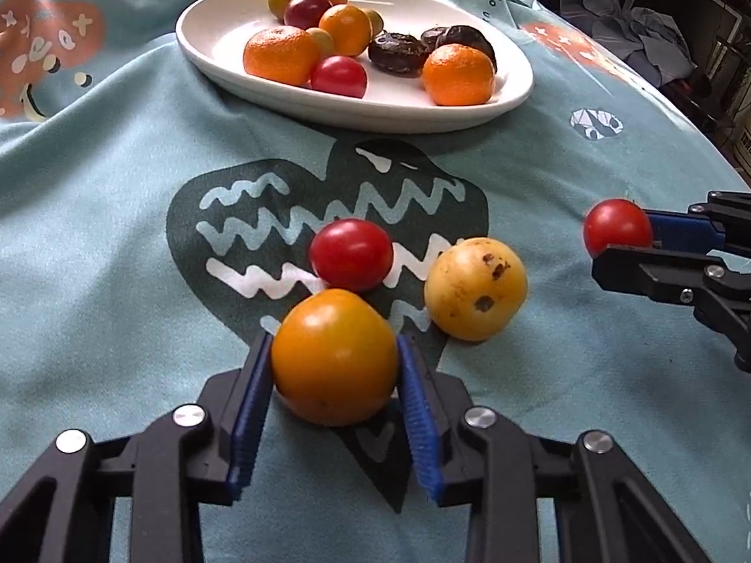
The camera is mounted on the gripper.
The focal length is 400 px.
If this photo were flipped horizontally, left to right, would the orange tomato at 335,356 be on the right or left side of the yellow spotted fruit at 474,287?
Answer:
right
To push the teal cloth at 7,247 off the farther of the photo's left and right edges, which side of it do I poke, left or right?
Answer:
left
If the camera image is displayed rotated a half-turn, which side, left or right, would the small red tomato at 350,255 be on relative to the yellow spotted fruit at 474,287?
Answer:
right
